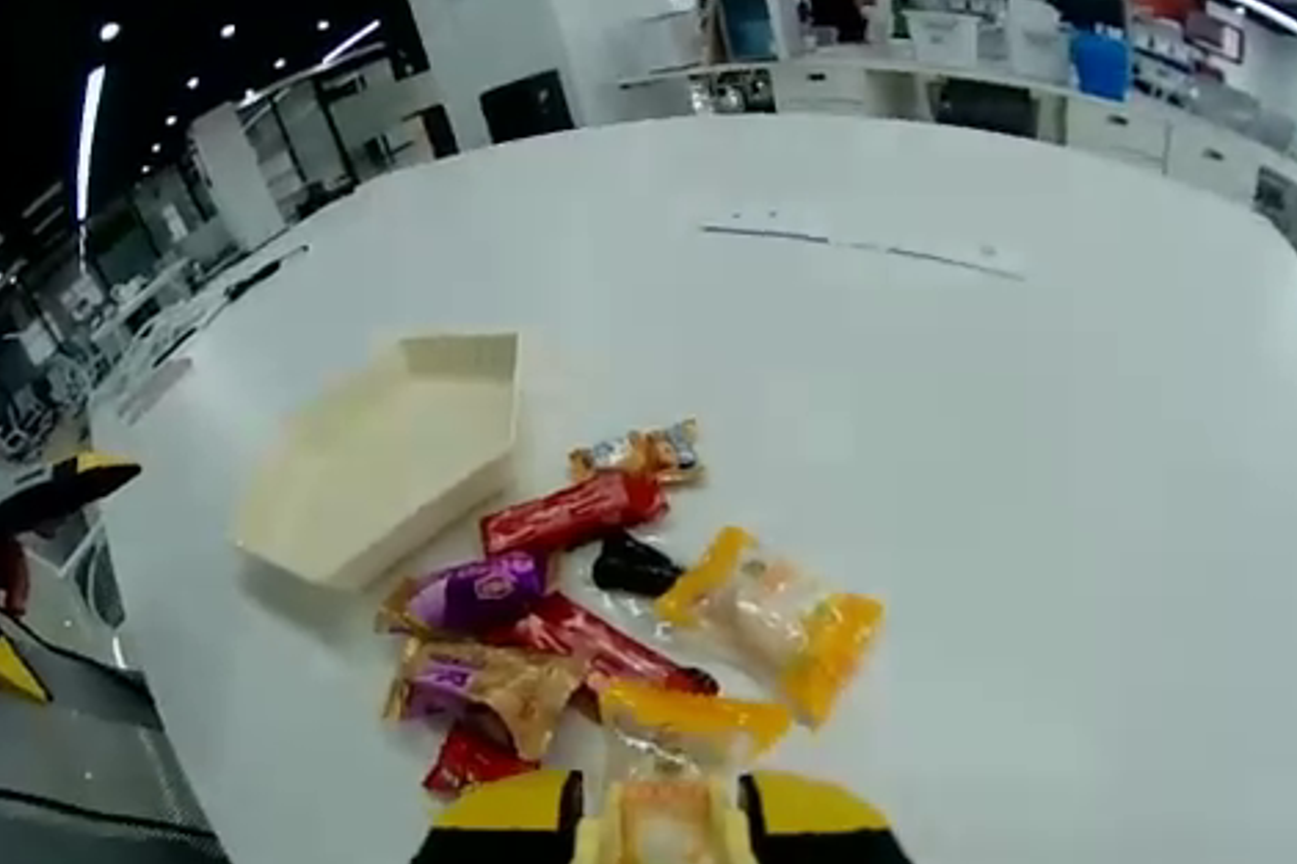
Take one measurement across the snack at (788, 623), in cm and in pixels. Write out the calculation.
Physical span ≈ 7.0 cm
Opposite edges: (701, 561), (854, 671)
Span in pixels = √((854 − 701)² + (671 − 561)²) = 188 px
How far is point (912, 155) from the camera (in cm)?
59.6
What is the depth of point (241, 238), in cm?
420.7
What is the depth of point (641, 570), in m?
0.235
